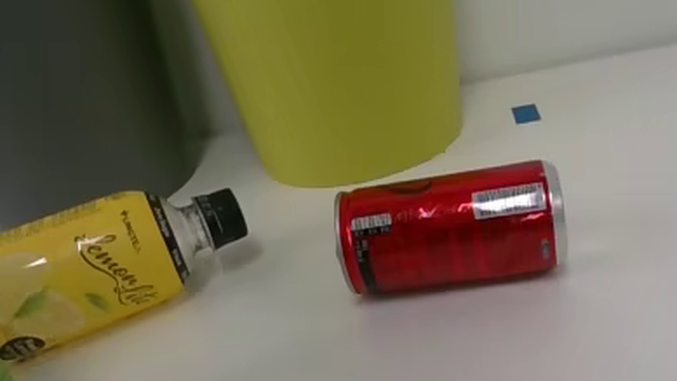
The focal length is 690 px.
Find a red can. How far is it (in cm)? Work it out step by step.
Pixel: (512, 220)
Endpoints: (338, 247), (562, 213)
Apparent span = √((562 - 338)² + (247 - 213)²) = 227 px
Physical span ≈ 10.3 cm
Depth = focal length · physical span / apparent span = 690 · 10.3 / 227 = 31.3 cm
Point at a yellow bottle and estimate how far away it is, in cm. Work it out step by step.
Pixel: (61, 277)
Endpoints: (94, 203), (131, 315)
Apparent span = √((131 - 94)² + (315 - 203)²) = 118 px
Physical span ≈ 6.2 cm
Depth = focal length · physical span / apparent span = 690 · 6.2 / 118 = 36.3 cm
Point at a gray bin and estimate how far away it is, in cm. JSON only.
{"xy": [86, 84], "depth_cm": 44.3}
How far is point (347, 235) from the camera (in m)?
0.32
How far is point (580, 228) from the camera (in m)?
0.37
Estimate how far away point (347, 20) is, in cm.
41.1
